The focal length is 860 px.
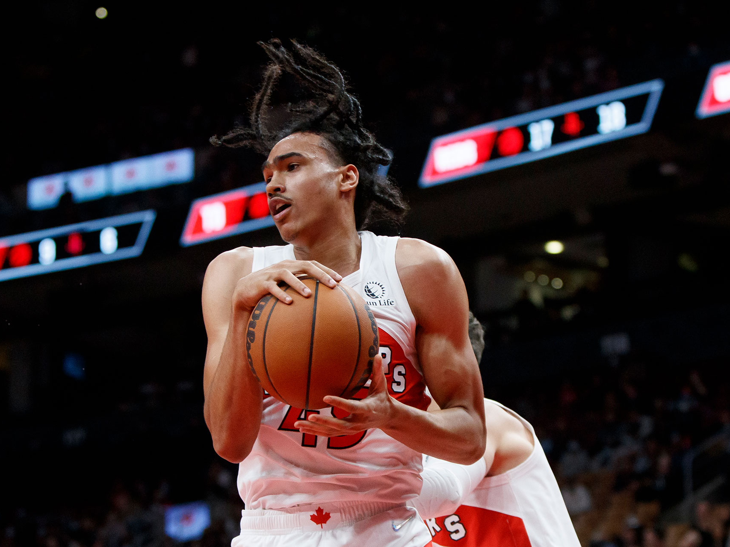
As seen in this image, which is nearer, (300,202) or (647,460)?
(300,202)

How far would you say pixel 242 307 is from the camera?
6.85 feet

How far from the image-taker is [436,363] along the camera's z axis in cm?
238

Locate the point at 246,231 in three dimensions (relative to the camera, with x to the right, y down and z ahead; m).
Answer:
(-1.82, -0.64, 13.17)

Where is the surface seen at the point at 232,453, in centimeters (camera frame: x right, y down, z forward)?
(-34, 46, 220)

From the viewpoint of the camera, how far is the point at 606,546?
28.0 ft

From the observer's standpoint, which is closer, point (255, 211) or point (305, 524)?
point (305, 524)

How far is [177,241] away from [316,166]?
11799 millimetres

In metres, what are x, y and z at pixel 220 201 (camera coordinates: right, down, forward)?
(-2.31, -1.15, 13.70)

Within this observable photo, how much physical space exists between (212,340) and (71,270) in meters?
13.8

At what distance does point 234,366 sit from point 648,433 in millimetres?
9022

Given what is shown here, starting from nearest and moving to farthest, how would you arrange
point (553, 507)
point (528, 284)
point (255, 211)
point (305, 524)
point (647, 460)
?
point (305, 524), point (553, 507), point (647, 460), point (255, 211), point (528, 284)

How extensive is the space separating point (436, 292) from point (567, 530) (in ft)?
4.93

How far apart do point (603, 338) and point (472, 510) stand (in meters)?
9.42

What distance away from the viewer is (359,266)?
2.53m

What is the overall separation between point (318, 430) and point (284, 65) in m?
1.31

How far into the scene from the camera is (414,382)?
2.45 m

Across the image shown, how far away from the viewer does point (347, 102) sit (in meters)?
2.76

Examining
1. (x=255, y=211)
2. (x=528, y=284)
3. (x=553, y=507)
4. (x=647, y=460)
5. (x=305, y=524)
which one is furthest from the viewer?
(x=528, y=284)

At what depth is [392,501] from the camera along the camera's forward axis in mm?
2353

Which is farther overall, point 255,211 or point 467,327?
point 255,211

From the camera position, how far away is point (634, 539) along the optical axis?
8.20m

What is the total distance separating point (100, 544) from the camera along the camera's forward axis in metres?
12.8
